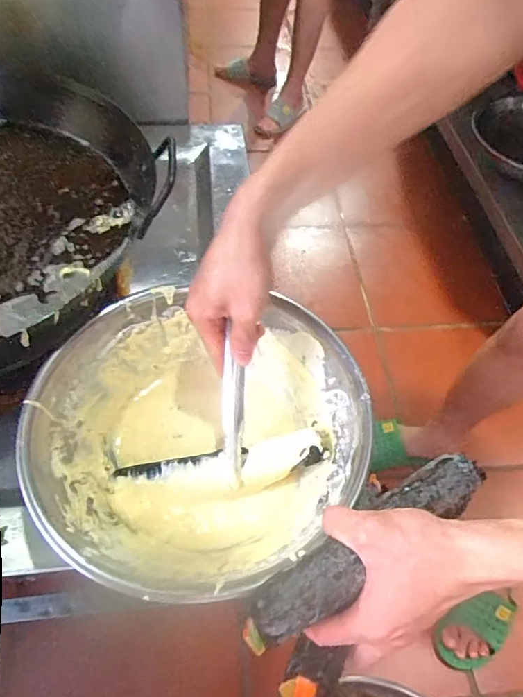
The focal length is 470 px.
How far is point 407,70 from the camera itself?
0.306 meters

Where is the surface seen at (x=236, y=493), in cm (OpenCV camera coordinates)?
(-2.2, 13.1, 42.7)

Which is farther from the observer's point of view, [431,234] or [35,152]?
[431,234]

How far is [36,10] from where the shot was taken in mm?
709

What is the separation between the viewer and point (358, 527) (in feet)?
0.976

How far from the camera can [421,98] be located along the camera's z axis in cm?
31.8

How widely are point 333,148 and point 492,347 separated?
0.533 meters

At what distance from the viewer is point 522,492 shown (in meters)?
1.065

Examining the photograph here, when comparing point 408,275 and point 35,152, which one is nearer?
point 35,152

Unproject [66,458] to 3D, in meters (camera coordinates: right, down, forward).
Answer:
(-0.171, 0.097, 0.416)

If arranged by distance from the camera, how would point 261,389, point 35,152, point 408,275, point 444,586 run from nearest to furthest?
point 444,586 < point 261,389 < point 35,152 < point 408,275

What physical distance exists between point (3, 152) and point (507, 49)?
589mm

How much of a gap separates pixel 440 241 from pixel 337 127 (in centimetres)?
111.8

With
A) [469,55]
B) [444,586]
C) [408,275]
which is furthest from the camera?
[408,275]

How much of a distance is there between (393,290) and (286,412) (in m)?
0.982

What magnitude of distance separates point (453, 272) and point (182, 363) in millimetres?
1052

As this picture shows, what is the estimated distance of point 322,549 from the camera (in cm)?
31.0

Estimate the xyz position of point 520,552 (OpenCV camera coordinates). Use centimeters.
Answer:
(14.6, 11.5, 26.6)

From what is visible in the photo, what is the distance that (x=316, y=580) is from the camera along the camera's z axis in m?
0.291

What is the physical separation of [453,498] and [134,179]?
0.473 meters

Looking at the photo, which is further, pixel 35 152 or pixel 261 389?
pixel 35 152

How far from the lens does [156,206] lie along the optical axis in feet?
1.547

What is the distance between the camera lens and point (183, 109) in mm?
866
